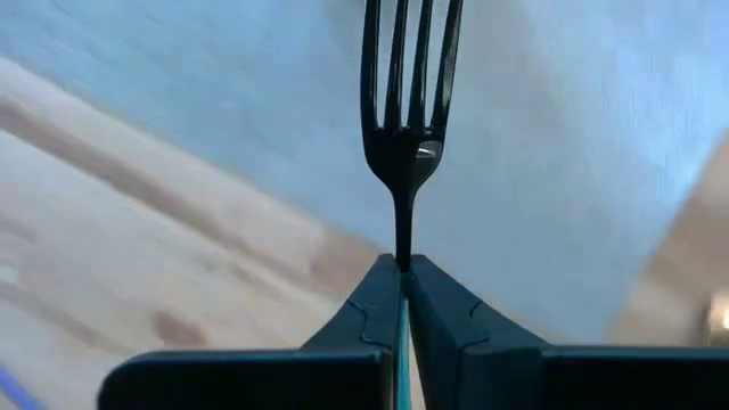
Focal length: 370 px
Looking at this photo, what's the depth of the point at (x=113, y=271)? roughly 0.233 m
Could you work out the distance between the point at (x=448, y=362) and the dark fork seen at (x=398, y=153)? roughly 0.053 m
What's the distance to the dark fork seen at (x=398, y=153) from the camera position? roughly 0.097 m
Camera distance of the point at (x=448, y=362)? roughly 0.065 m
